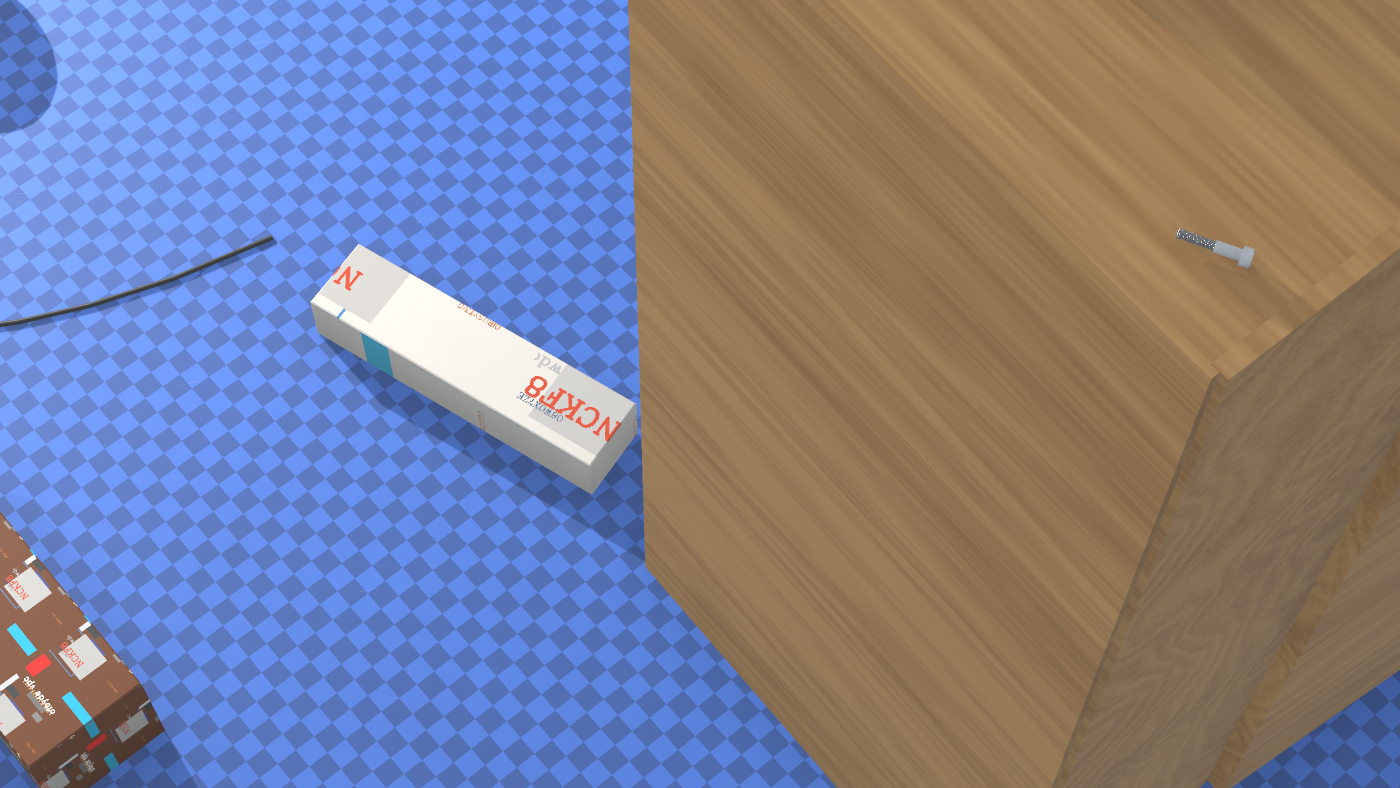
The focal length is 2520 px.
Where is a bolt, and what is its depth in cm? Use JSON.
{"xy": [1219, 247], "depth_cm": 76.7}
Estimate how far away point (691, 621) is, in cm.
139.8
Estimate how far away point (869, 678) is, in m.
1.195
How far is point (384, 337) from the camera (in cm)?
143.8
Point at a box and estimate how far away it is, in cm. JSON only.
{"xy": [475, 368], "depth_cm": 142.9}
